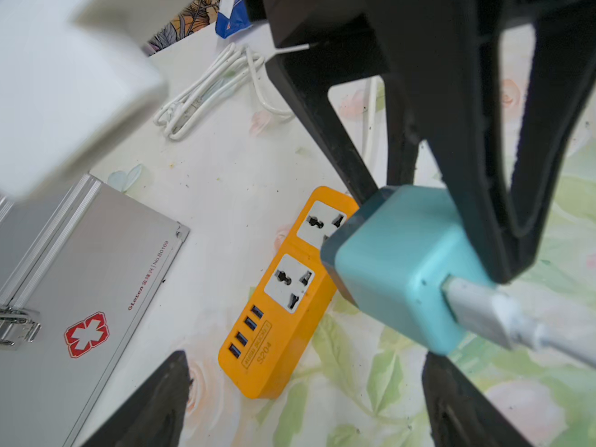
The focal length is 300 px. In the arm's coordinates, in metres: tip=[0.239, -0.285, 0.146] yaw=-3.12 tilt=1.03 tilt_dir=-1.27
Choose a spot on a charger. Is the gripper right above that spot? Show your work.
Charger: at (392, 263)
Going straight down, the gripper lands at: (395, 373)
Gap right in the picture ≈ 0.032 m
Gap up in the picture ≈ 0.024 m
Picture right, in the arm's axes = (cos(yaw), sin(yaw)) = (cos(-3.12), sin(-3.12)) = (-1.000, -0.022)
Picture up, in the arm's axes = (-sin(yaw), cos(yaw)) = (0.022, -1.000)
Move = gap right × picture right + gap up × picture up = 0.032 × (-1.000, -0.022) + 0.024 × (0.022, -1.000) = (-0.031, -0.025) m
Goal = tip + move = (0.239, -0.285) + (-0.031, -0.025) = (0.208, -0.310) m
Distance to move = √((-0.031)² + (-0.025)²) = 0.040 m
Lined up (within 0.02 m)? 0.040 ≥ 0.02, so no
